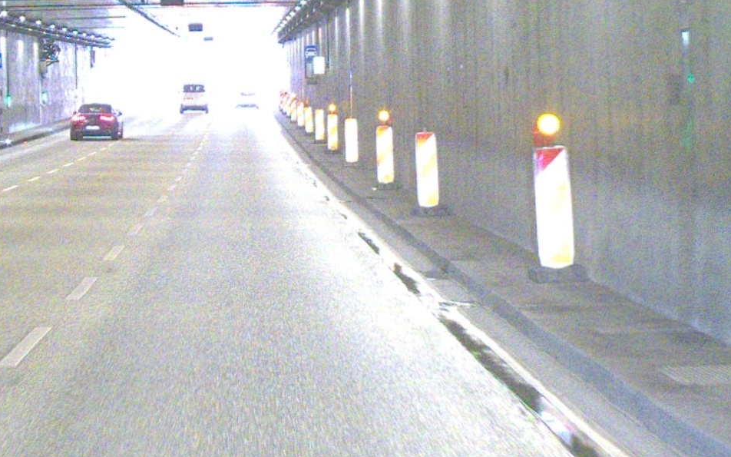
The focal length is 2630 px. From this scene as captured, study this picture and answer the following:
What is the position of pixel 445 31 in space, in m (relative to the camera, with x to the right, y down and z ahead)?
(1.32, -3.20, 43.12)

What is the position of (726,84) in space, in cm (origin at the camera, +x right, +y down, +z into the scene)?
(235, -93, 1723)

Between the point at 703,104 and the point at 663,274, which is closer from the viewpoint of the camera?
the point at 703,104

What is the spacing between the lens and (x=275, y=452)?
12.5 m

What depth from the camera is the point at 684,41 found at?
18803 mm

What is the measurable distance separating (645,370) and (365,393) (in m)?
1.63

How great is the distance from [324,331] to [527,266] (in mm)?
5960

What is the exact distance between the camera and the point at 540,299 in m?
21.2

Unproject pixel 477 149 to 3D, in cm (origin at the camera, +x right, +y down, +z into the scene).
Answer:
(158, -112, 3739)

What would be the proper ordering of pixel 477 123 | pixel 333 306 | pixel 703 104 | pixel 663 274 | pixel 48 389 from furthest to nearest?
pixel 477 123
pixel 333 306
pixel 663 274
pixel 703 104
pixel 48 389

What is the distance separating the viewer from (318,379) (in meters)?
16.1

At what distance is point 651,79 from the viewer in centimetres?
2047

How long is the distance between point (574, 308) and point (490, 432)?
6.68m

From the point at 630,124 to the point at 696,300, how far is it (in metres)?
3.57

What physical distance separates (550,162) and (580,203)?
14.8 feet

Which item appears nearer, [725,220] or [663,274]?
[725,220]

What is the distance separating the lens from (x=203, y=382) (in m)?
15.7

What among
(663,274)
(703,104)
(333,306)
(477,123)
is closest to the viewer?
(703,104)

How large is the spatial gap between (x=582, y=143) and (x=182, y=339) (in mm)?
5294

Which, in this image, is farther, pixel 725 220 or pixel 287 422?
pixel 725 220

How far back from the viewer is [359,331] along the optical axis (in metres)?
19.6

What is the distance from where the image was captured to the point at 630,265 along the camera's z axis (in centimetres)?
2155

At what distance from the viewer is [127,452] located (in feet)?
40.8
